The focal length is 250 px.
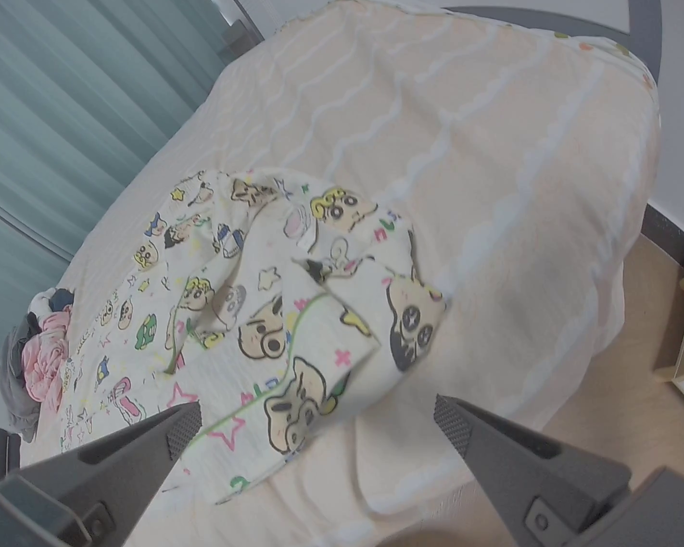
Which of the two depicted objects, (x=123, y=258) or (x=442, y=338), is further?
(x=123, y=258)

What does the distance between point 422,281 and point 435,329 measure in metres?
0.030

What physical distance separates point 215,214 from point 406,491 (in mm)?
298

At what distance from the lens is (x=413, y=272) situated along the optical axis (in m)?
0.147

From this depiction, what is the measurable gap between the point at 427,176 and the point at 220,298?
0.679 ft

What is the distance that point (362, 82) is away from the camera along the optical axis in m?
0.266

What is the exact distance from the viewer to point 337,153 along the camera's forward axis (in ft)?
0.761

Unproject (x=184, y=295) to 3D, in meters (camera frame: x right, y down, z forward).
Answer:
(-0.147, 0.020, 0.205)

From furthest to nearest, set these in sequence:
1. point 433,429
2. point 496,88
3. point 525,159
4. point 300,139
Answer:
point 300,139
point 496,88
point 525,159
point 433,429

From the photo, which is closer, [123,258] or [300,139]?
[300,139]

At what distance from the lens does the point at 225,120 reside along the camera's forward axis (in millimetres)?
470

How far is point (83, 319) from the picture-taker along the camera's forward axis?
0.379 meters

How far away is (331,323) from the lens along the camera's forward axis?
0.410 ft

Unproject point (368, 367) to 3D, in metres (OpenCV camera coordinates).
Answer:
(0.014, 0.046, 0.119)

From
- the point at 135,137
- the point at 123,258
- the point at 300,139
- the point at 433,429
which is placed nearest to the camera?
the point at 433,429

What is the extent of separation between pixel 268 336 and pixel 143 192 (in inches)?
32.04

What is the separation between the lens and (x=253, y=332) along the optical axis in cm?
15.9

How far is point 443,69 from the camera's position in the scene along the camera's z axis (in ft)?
0.737

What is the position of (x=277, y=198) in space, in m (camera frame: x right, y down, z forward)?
(-0.069, -0.083, 0.262)

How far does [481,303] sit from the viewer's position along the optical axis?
0.129m

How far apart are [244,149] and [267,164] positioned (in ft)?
0.320

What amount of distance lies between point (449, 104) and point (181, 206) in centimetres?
35.7

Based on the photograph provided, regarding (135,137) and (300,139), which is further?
(135,137)
